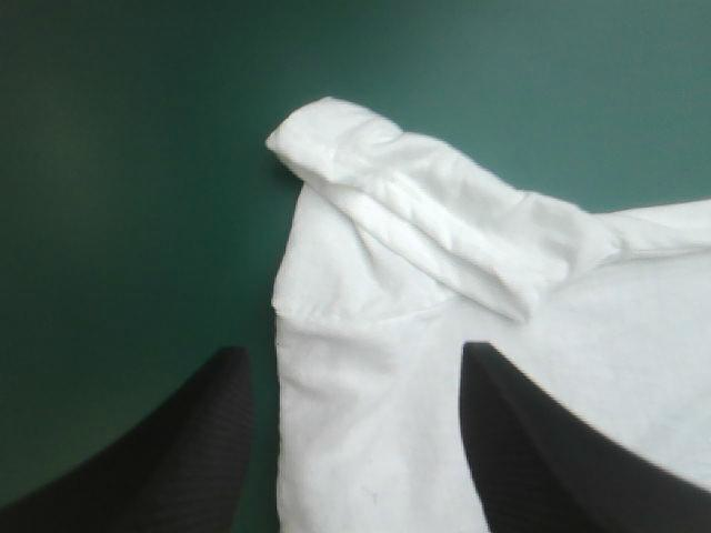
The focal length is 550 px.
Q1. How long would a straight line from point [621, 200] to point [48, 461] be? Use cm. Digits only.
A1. 33.8

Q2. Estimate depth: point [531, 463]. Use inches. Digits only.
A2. 3.1

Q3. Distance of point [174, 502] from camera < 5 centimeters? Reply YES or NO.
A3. NO.

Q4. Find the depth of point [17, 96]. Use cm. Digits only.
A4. 32.0

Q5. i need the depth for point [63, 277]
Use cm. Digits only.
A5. 30.2

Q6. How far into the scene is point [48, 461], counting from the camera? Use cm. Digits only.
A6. 28.6

